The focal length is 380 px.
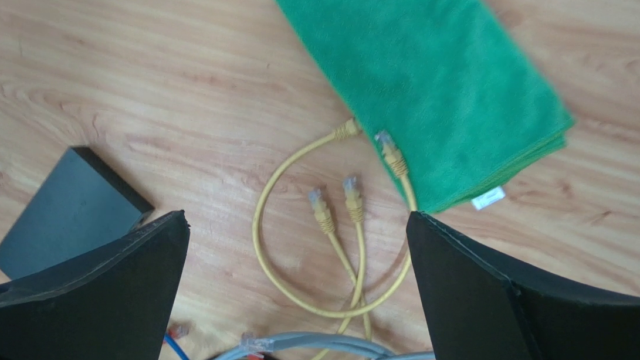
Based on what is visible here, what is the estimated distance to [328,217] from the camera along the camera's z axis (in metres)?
0.358

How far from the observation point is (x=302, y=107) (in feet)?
1.166

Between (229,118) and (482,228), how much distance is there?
10.19 inches

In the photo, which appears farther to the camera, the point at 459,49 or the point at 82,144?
the point at 82,144

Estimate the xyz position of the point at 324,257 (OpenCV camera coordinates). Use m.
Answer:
(0.004, 0.076, 0.371)

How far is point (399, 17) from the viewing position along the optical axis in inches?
12.77

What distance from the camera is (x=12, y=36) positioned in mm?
372

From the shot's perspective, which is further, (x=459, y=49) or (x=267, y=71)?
(x=267, y=71)

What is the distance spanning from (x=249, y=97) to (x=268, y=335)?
240 mm

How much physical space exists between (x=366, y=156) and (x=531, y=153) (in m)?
0.139

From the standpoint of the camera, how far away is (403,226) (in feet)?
1.181

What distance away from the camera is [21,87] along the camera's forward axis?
37.8 cm

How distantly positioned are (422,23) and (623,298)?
29.8 centimetres

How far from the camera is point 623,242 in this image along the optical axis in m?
0.345

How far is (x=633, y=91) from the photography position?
330mm

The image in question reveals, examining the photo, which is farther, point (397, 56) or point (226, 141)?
point (226, 141)

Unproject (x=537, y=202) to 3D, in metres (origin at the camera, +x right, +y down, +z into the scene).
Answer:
(0.193, 0.020, 0.347)
